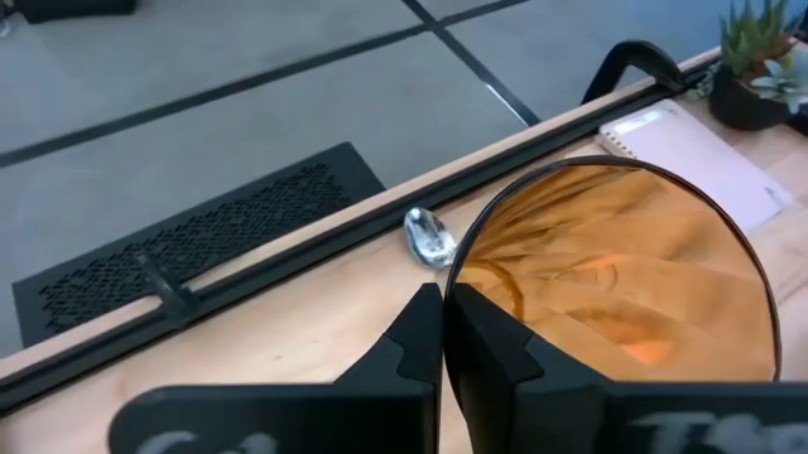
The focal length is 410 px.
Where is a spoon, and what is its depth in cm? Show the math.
Location: (429, 236)
Edges: (412, 251), (445, 225)
Size in the image = √((445 - 412)² + (251 - 225)²) = 42 px
Physical size ≈ 4.1 cm
Depth = focal length × physical size / size in the image = 410 × 4.1 / 42 = 40.0 cm
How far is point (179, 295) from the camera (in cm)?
32.5
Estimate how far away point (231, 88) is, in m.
1.854
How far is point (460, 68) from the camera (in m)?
2.041
